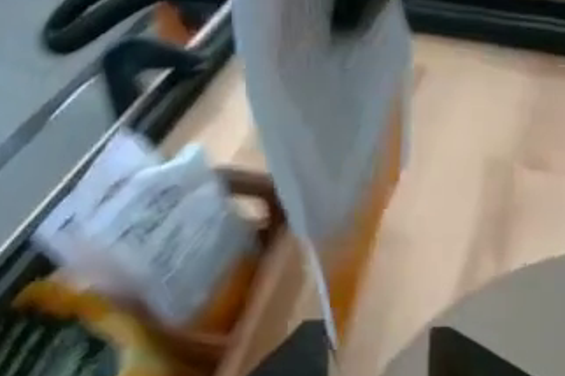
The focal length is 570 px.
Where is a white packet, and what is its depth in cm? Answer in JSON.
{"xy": [167, 232], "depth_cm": 24.3}
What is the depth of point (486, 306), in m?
0.296
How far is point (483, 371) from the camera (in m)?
0.085
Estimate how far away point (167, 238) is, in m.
0.243
